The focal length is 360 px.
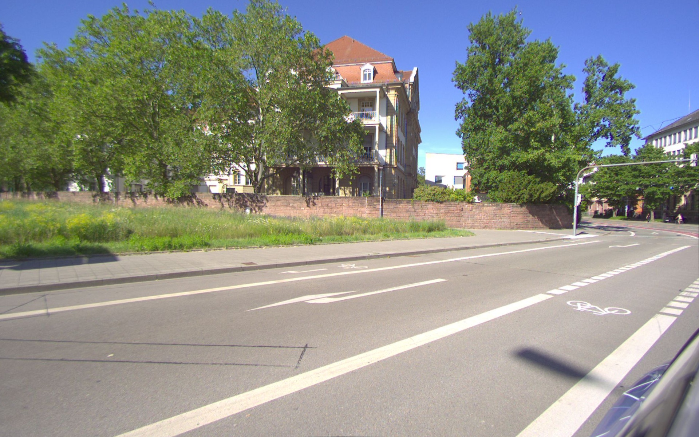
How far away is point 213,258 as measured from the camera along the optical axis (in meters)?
10.2

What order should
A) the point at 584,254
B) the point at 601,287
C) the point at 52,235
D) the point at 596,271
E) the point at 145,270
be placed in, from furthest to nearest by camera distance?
the point at 584,254
the point at 52,235
the point at 596,271
the point at 145,270
the point at 601,287

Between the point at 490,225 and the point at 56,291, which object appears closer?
the point at 56,291

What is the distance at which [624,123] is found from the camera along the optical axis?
2979 cm

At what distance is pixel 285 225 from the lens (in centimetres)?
1598

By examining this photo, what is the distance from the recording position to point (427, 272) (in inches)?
370

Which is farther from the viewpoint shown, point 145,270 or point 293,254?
point 293,254

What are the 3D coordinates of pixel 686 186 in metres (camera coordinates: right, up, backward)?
(57.98, 4.51, -61.27)

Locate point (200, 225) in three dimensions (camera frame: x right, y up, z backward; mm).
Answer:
(-5379, -400, -13444)

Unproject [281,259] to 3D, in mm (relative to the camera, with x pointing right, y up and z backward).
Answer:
(-1817, -1250, -10462)

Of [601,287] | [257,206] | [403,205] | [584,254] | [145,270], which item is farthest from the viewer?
[257,206]

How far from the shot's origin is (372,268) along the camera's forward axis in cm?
985

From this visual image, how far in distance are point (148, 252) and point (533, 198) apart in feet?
104

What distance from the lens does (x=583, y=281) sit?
8.21 m

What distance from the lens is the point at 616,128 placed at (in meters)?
30.3

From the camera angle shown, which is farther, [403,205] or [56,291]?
[403,205]

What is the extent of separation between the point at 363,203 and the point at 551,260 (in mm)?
18860

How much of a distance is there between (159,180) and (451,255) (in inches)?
1254

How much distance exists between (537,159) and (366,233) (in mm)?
20734

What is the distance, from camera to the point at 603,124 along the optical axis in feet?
100

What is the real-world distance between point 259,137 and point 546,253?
21559mm

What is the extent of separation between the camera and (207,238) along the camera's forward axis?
41.2 feet

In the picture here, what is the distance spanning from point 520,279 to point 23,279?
1032cm
